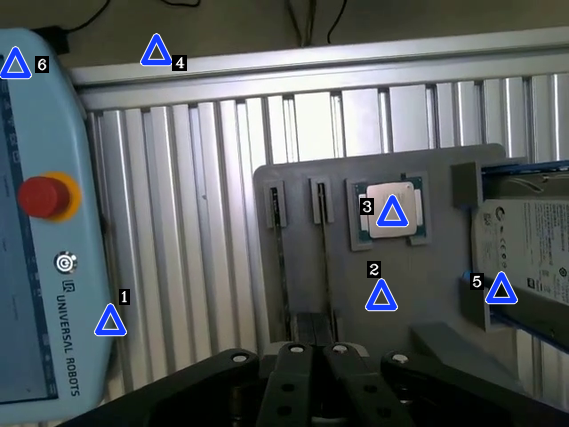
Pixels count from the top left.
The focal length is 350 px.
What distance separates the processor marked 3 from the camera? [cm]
27.3 centimetres
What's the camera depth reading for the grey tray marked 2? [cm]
29.1 centimetres
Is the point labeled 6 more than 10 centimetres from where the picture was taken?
Yes
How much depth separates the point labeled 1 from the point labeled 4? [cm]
84.7 centimetres
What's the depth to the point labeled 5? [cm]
24.9 centimetres
